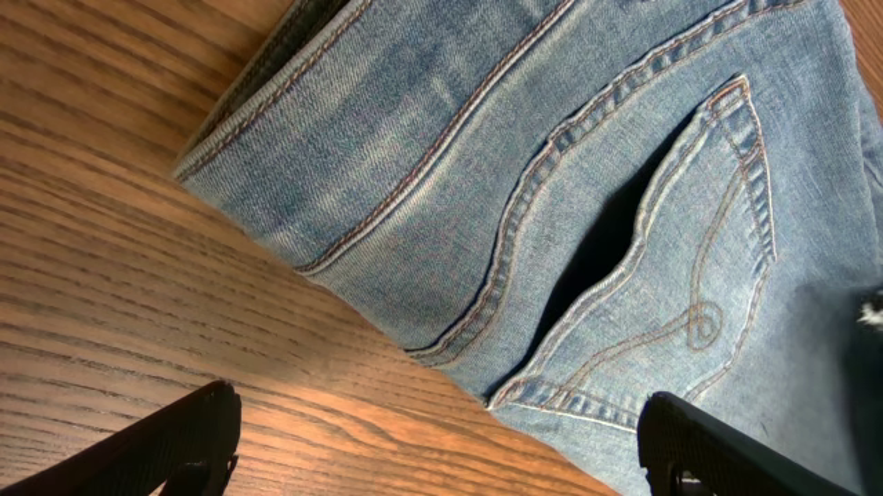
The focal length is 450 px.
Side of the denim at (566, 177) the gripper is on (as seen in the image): left
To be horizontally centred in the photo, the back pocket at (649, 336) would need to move left.
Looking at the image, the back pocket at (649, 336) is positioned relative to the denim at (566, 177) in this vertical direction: down.
